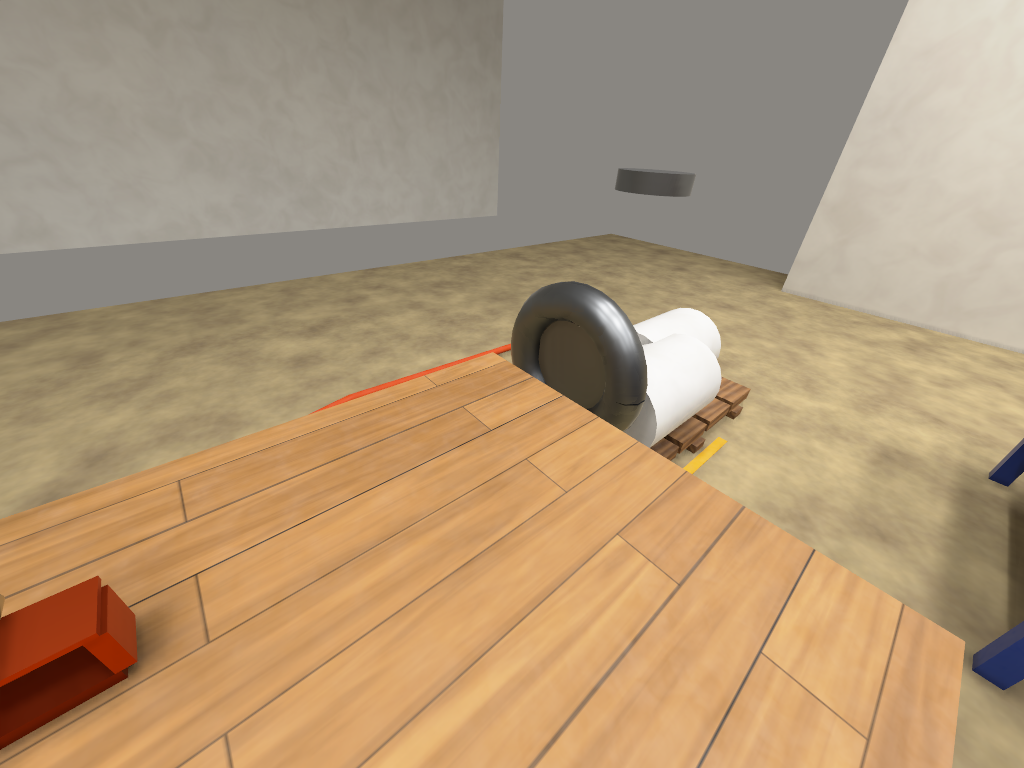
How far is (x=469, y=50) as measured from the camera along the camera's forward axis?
6.572 metres

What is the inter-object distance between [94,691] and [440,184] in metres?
8.036

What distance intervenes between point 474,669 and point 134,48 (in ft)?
22.953

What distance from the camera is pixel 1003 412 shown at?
8.438 feet

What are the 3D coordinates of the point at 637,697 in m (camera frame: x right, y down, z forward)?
(0.156, 0.390, 0.475)

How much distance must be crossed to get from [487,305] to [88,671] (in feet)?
11.434

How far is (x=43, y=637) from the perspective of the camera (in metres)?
0.409

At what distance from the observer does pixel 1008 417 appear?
2.522 meters

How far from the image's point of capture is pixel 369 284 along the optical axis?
13.401 feet

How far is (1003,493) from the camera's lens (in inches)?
75.52

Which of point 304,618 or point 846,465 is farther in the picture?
point 846,465

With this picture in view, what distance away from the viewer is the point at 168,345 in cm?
273.7

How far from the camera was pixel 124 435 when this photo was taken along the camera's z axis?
193.4 centimetres

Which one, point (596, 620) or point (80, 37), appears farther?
point (80, 37)

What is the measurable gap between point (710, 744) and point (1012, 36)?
5.486 metres

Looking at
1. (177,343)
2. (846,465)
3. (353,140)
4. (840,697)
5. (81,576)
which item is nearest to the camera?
(840,697)

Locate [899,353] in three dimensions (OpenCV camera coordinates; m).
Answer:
(3.352, -0.264, 3.300)

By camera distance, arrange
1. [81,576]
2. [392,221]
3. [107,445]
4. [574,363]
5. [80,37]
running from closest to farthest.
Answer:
[81,576] < [574,363] < [107,445] < [80,37] < [392,221]

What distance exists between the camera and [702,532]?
2.257 feet

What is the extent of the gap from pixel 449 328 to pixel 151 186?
4.777 metres

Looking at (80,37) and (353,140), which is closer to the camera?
(80,37)

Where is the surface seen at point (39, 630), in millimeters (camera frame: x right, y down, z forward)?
(-513, 268, 414)

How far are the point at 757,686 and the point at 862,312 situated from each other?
17.135ft
